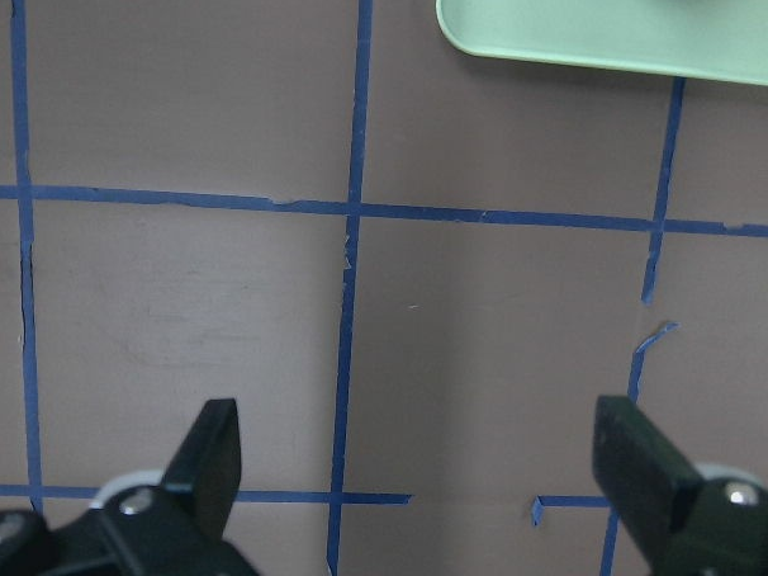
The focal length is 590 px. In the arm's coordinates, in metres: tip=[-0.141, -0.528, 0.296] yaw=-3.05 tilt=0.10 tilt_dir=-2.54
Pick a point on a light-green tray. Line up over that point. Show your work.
Light-green tray: at (671, 20)
Going straight down, the gripper lands at: (361, 259)
Gap right in the picture ~ 0.232 m
Gap up in the picture ~ 0.174 m
Picture right, in the arm's axes = (cos(yaw), sin(yaw)) = (cos(-3.05), sin(-3.05)) = (-0.996, -0.091)
Picture up, in the arm's axes = (-sin(yaw), cos(yaw)) = (0.091, -0.996)
Move = gap right * picture right + gap up * picture up = 0.232 * (-0.996, -0.091) + 0.174 * (0.091, -0.996) = (-0.215, -0.194) m
New position = tip + move = (-0.141, -0.528) + (-0.215, -0.194) = (-0.356, -0.722) m
Length of the move = sqrt((-0.215)**2 + (-0.194)**2) = 0.290 m
Already lined up (within 0.02 m)? 0.290 >= 0.02, so no
